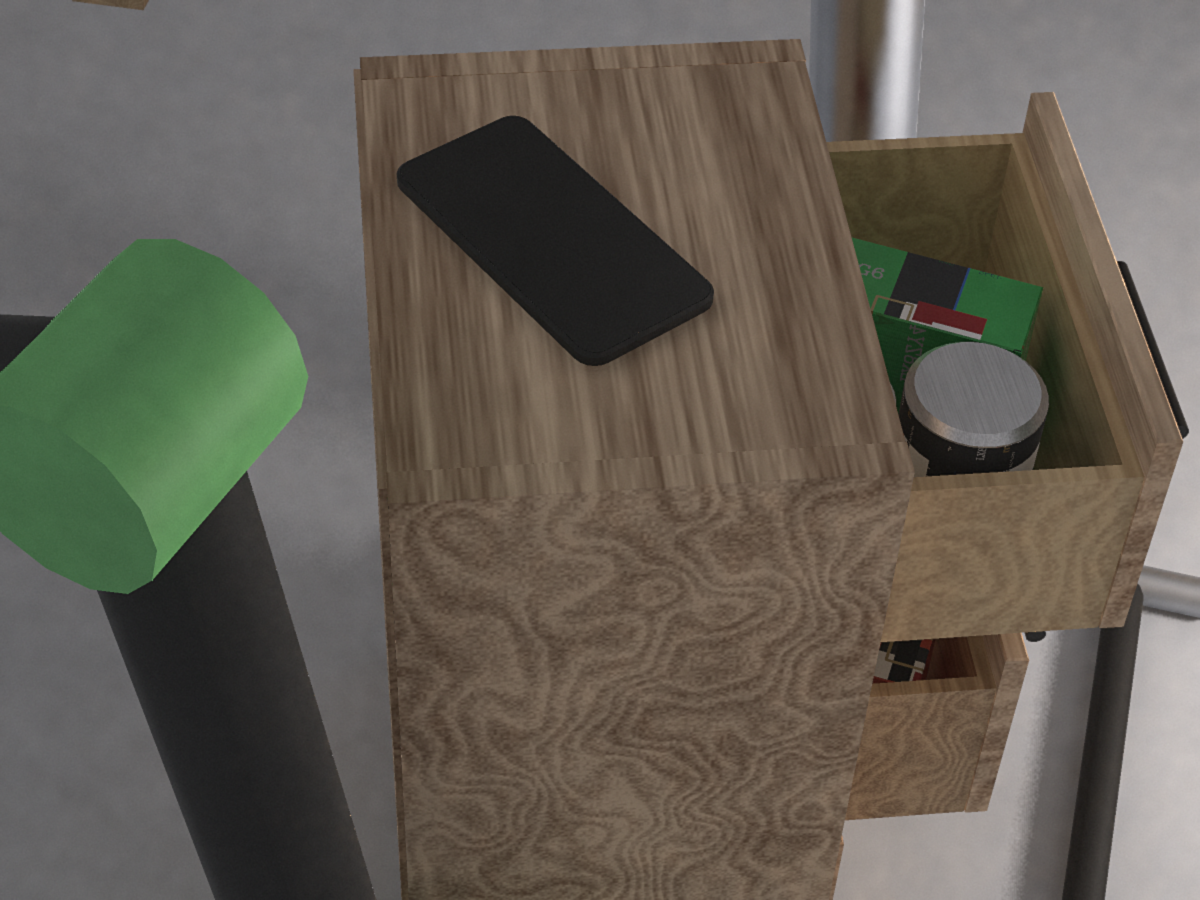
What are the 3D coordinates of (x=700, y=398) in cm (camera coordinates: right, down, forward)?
(4.4, -2.2, 101.5)

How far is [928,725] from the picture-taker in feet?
3.878

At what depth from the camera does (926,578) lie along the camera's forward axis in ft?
3.580

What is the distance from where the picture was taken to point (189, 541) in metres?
0.879

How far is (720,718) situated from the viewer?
1.109 meters

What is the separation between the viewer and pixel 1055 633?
1548 mm

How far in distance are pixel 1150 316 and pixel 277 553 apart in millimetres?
676

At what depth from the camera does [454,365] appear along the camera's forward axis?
1.023 metres

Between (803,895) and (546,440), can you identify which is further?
(803,895)

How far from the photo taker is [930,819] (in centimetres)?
144.7

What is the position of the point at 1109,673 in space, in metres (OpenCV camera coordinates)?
(0.326, 0.143, 1.496)

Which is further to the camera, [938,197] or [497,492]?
[938,197]

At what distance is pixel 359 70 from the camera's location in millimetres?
1157

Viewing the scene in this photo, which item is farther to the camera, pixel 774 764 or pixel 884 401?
pixel 774 764

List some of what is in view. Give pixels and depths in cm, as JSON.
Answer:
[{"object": "phone", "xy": [555, 240], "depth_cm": 106.7}]

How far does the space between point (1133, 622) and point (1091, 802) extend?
0.149 m

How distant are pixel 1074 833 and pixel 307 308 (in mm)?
680

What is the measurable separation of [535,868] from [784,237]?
1.146ft
